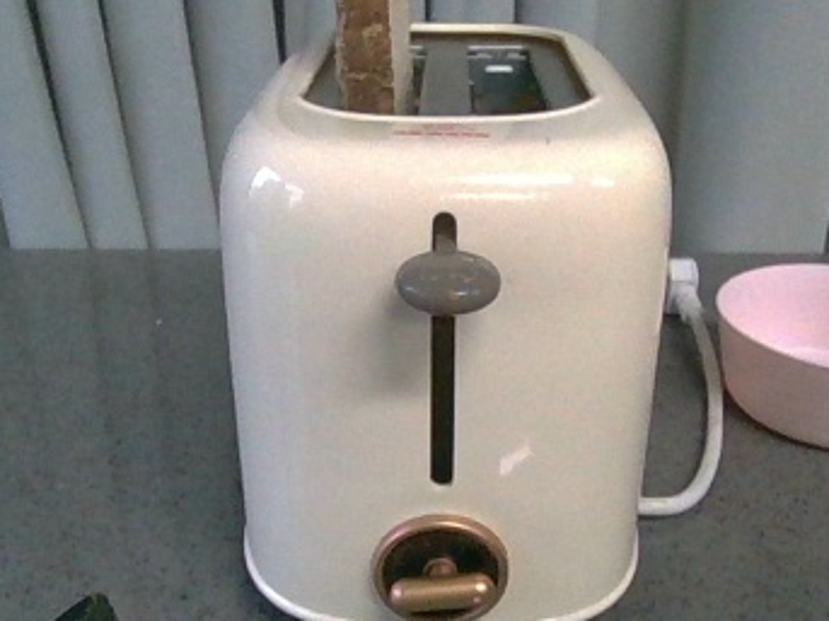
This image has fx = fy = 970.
Input: How far into the scene is the toaster at (x=445, y=271), counting from the camera in cm?
Output: Roughly 22 cm.
